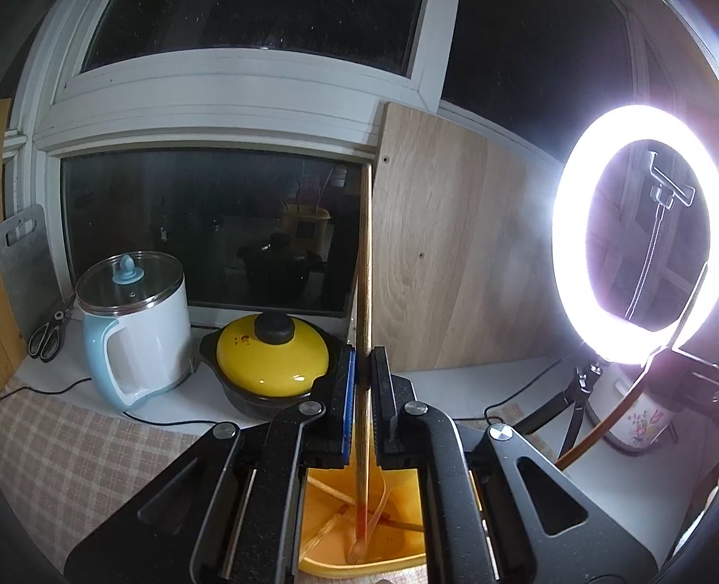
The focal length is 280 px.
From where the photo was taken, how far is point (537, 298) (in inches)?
19.27

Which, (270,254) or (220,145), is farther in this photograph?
(270,254)

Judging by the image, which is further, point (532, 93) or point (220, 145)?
point (532, 93)

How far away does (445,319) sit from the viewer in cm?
43.9

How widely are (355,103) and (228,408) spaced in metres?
0.435

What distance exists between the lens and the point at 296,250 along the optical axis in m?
0.458

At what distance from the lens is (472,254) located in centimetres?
40.9

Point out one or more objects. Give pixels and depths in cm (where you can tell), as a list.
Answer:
- yellow holder (405, 490)
- long chopstick (365, 270): 13.8 cm

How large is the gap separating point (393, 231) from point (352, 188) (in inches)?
4.61

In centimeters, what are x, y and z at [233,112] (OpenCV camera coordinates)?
(-16.3, -22.0, 27.9)

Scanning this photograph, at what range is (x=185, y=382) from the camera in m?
0.321

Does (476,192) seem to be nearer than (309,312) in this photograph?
Yes

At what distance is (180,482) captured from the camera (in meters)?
0.043

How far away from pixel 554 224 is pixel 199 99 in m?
0.425

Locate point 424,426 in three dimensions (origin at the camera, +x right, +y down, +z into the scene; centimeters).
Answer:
(1.8, 4.0, 6.9)

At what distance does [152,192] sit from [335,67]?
34.4cm

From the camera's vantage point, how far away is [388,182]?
0.341 m

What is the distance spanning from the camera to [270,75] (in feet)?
0.885
